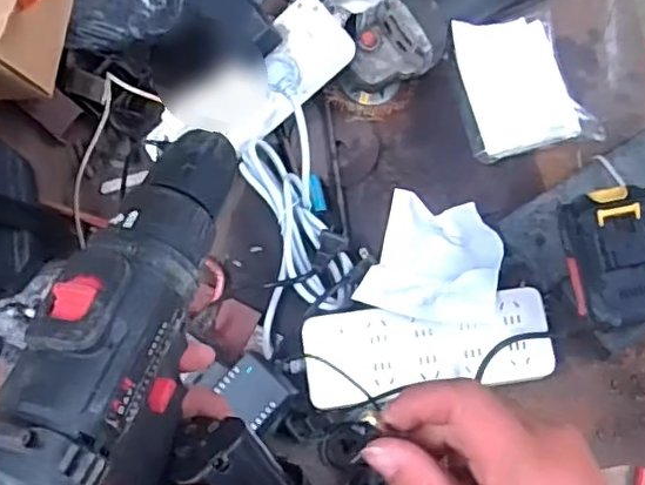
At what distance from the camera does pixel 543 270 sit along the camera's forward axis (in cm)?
61.1

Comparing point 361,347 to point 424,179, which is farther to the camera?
point 424,179

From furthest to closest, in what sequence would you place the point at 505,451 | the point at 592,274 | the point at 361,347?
the point at 361,347, the point at 592,274, the point at 505,451

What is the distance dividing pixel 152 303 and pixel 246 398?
315 millimetres

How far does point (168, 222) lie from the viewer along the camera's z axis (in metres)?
0.306

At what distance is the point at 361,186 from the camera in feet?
2.322

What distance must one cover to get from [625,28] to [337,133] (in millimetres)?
317

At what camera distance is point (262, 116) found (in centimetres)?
67.4

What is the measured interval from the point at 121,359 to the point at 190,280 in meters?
0.048

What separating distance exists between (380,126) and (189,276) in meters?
0.455

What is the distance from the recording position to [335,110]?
28.27 inches

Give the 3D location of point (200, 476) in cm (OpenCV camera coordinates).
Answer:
(-5.2, 10.1, 29.7)

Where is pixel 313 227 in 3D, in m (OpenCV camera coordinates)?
(-0.008, -0.014, 0.666)

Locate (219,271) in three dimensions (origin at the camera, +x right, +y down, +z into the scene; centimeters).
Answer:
(-10.2, 3.0, 69.7)

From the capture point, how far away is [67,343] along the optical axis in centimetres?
26.3

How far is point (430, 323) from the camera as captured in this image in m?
0.620

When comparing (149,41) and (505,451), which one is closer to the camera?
(505,451)

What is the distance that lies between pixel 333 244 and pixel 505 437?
0.399m

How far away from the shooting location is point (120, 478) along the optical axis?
0.287 meters

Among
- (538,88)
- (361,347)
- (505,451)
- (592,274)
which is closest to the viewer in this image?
(505,451)

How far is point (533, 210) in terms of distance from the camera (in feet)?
2.033

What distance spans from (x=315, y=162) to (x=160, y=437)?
1.456 feet
